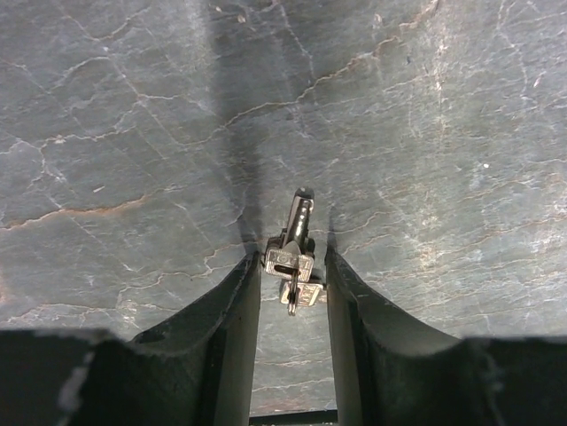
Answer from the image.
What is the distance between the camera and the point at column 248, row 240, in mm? It's 144 mm away.
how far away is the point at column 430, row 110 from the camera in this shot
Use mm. Somewhere near 106 mm.
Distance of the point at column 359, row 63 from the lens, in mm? Roughly 99 mm from the viewpoint.
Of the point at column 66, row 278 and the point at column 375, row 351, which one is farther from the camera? the point at column 66, row 278
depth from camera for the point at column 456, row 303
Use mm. The depth is 164 mm.
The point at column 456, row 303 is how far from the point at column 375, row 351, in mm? Somewhere around 122 mm.
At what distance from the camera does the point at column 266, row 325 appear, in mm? 182 mm, roughly.
